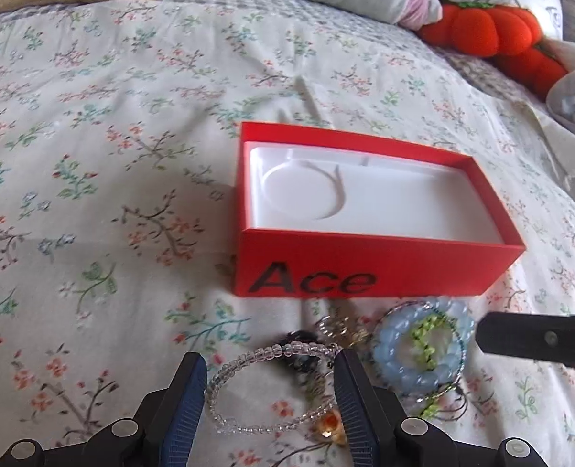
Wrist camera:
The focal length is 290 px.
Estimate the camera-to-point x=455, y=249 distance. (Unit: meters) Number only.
0.182
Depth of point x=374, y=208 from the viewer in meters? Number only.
0.217
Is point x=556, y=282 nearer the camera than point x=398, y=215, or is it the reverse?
point x=398, y=215
